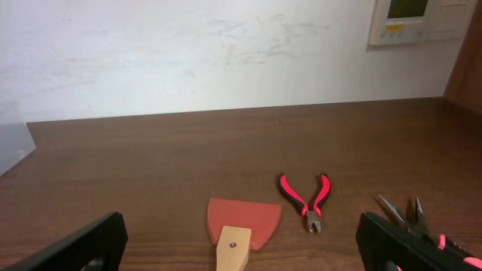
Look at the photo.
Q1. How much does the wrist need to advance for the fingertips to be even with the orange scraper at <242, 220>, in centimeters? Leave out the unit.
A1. 16.1

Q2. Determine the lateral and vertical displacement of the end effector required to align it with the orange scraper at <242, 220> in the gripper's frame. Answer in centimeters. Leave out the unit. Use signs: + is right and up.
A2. [0.3, -15.3]

